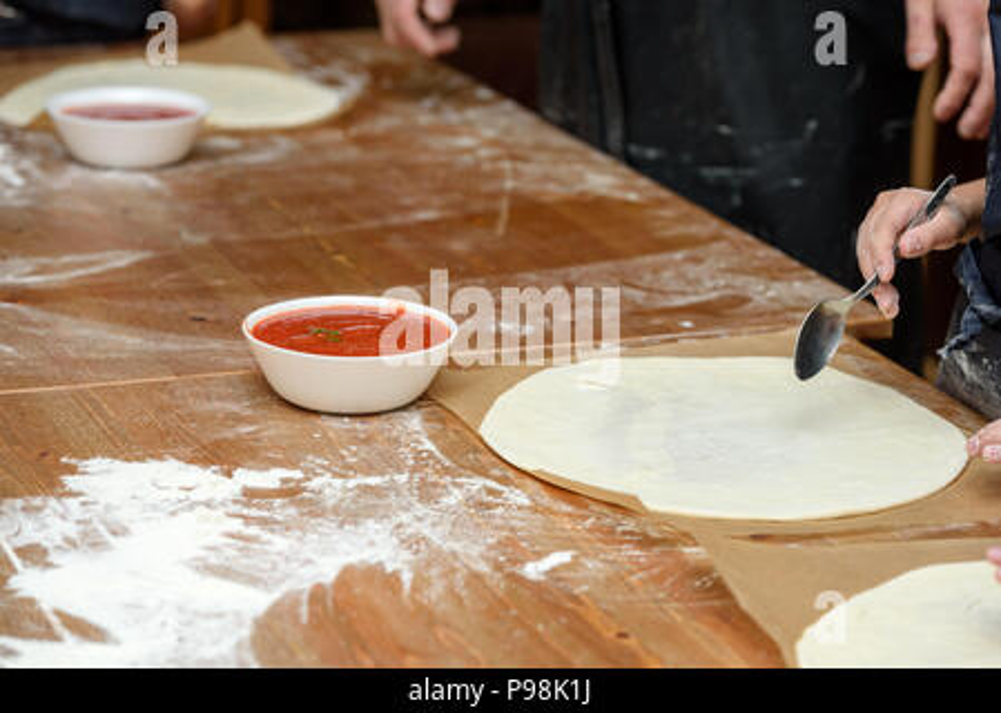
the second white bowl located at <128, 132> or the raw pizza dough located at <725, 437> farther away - the second white bowl
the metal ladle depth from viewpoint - 5 feet
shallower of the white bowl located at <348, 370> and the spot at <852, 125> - the white bowl located at <348, 370>
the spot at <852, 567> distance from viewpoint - 4 feet
